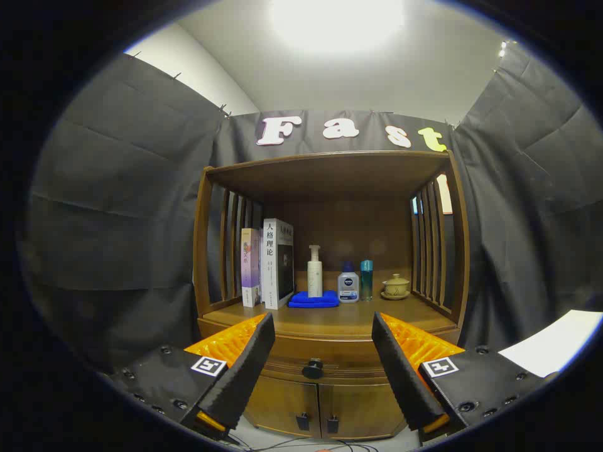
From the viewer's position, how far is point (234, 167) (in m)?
0.44

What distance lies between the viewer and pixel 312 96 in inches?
91.20

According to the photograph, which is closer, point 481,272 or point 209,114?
point 481,272

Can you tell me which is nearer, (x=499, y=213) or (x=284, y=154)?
(x=499, y=213)

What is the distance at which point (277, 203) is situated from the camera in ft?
2.37

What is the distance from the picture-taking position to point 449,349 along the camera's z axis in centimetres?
6.7

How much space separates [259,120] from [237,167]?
1244mm

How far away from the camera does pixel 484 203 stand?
83.0 cm

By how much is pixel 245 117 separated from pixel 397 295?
1660 millimetres

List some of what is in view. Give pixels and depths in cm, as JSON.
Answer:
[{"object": "countertop", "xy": [331, 316], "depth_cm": 42.7}, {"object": "dark knob", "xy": [313, 368], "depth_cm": 27.0}]

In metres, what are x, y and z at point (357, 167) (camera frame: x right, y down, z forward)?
(0.119, -0.149, 0.422)

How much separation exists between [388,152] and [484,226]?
924 millimetres

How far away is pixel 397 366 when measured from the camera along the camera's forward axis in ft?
0.23

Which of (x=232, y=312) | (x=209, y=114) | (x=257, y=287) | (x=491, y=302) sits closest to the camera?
(x=232, y=312)

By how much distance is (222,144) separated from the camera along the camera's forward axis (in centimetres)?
121.9

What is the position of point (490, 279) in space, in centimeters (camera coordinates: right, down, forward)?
(94.8, 30.9, 67.9)

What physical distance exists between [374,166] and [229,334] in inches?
16.94

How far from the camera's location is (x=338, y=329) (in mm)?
350
